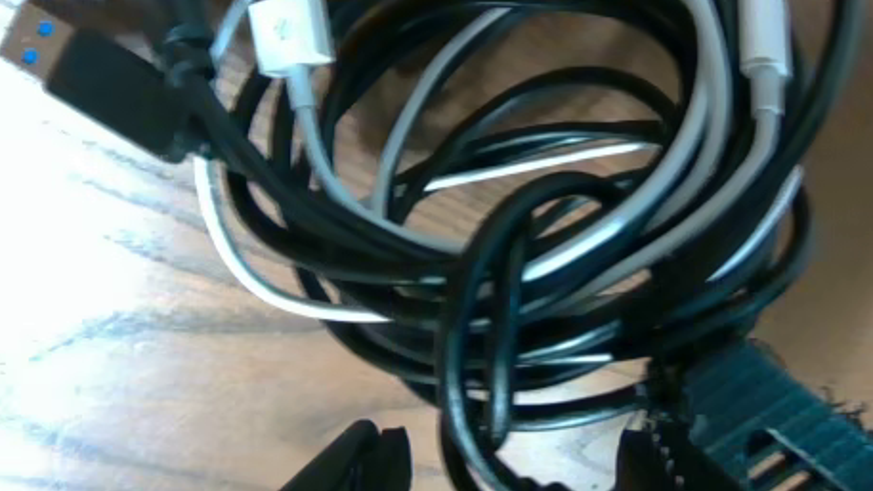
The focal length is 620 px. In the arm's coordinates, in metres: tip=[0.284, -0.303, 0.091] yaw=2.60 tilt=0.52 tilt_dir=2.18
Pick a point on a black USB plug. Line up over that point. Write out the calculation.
Black USB plug: pixel (96, 75)
Spot straight below the gripper: (482, 414)
Error right in the image ≈ -0.042 m
Error up in the image ≈ 0.041 m
Image right, in the arm's axes = (cos(yaw), sin(yaw)) = (cos(2.60), sin(2.60)) = (-0.857, 0.516)
Image up, in the arm's axes = (-sin(yaw), cos(yaw)) = (-0.516, -0.857)
Move = error right × image right + error up × image up = -0.042 × (-0.857, 0.516) + 0.041 × (-0.516, -0.857) = (0.015, -0.057) m
Target = tip + move = (0.284, -0.303) + (0.015, -0.057) = (0.299, -0.360) m
Distance to move = √(0.015² + (-0.057)²) = 0.059 m
Already lined up (within 0.02 m)? 0.059 ≥ 0.02, so no
